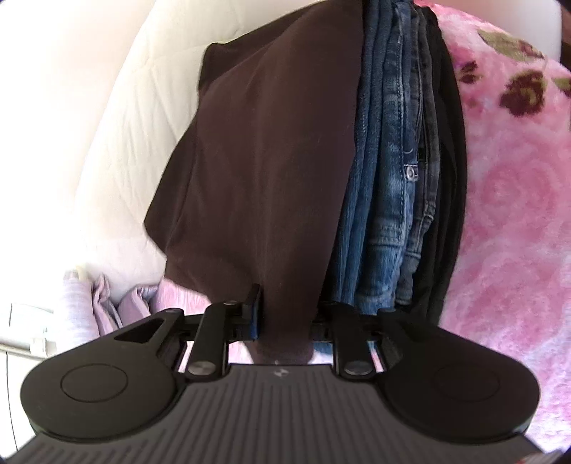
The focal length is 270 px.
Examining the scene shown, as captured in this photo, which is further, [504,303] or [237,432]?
[504,303]

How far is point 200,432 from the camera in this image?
4.0cm

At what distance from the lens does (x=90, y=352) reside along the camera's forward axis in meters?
0.056

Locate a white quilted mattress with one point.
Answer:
[125, 125]

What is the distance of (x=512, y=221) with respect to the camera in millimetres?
159

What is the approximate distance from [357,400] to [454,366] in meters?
0.028

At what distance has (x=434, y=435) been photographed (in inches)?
1.34

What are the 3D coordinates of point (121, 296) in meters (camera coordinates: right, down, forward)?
(-0.461, 0.180, 0.639)

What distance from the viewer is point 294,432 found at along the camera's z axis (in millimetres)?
42

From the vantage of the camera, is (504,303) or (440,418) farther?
(504,303)

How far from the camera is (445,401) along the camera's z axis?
42 millimetres

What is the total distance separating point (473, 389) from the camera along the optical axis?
0.043 meters

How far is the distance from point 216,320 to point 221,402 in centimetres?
4.2

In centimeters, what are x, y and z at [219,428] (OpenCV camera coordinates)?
(-1.3, 3.9, 4.2)

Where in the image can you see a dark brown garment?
(268, 160)

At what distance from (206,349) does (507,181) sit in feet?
0.798

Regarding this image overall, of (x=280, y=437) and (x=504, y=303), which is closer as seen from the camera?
(x=280, y=437)

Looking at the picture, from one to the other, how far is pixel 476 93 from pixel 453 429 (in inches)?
10.25

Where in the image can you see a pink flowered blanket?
(517, 213)

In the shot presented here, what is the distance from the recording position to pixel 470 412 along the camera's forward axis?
0.120 ft
